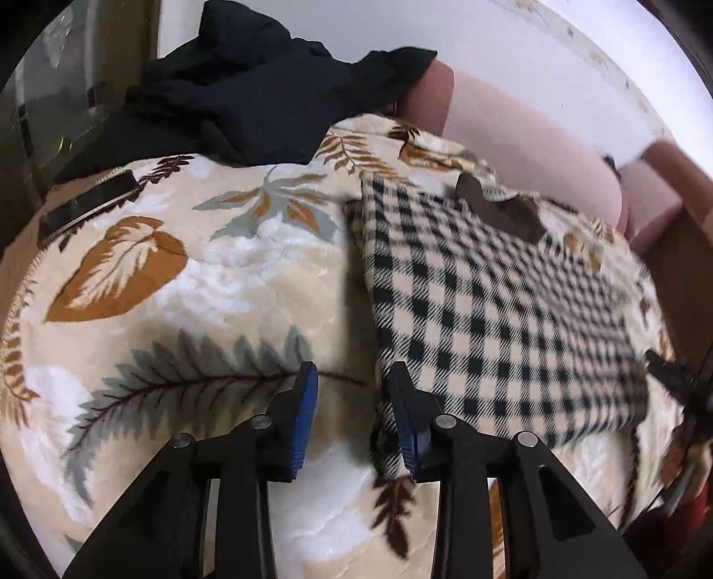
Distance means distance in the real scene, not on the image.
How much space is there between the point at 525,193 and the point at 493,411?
24.19 inches

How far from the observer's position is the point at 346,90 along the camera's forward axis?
354 mm

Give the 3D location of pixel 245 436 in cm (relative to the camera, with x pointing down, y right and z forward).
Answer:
(4.1, -3.2, 6.9)

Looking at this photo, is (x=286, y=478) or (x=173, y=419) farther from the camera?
(x=173, y=419)

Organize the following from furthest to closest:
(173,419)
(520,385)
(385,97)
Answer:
(385,97) → (520,385) → (173,419)

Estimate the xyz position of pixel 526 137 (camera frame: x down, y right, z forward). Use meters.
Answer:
(-0.387, 0.415, 0.479)

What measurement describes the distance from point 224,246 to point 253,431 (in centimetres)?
18.8

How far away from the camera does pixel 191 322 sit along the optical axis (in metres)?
0.169

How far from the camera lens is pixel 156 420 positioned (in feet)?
0.417

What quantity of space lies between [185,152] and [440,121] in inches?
19.85

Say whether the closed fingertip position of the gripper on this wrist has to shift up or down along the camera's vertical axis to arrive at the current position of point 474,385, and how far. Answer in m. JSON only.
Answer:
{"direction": "down", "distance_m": 0.023}

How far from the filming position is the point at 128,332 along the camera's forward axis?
15.1 cm

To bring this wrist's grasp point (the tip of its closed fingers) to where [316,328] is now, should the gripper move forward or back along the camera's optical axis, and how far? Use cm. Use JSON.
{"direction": "forward", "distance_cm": 5.6}

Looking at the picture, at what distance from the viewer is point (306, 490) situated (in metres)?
0.129

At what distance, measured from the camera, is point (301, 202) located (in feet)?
0.867

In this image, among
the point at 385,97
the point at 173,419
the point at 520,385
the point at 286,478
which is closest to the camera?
the point at 286,478

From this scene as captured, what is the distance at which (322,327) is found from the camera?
7.42 inches

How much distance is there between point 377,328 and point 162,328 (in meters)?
0.150

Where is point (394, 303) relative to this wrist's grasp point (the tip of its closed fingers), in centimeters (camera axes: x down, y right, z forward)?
(-3.2, 2.5, 4.3)

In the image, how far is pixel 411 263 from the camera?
0.198 metres

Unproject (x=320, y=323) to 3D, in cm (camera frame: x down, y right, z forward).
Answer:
(1.7, -2.4, 18.9)

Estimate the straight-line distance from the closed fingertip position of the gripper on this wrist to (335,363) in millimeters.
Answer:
52

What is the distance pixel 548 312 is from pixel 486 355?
11.3 centimetres

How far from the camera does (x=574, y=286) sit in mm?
282

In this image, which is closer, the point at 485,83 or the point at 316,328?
the point at 316,328

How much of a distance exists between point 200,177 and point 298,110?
0.160 m

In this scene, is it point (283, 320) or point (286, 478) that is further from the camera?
point (283, 320)
